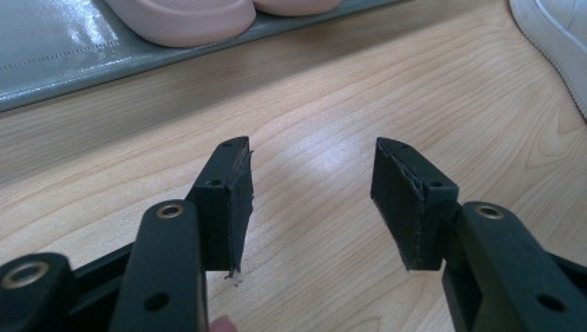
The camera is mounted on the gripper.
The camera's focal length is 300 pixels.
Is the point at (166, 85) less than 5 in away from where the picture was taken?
no

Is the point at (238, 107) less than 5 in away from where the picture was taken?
no

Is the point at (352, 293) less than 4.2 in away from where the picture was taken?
no

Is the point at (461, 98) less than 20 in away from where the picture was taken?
yes

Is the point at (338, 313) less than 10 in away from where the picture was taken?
yes

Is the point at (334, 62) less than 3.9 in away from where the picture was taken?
no

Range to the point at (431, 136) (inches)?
It's 8.8 in away.

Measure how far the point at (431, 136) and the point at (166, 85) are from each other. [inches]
Estimated: 7.5 in.

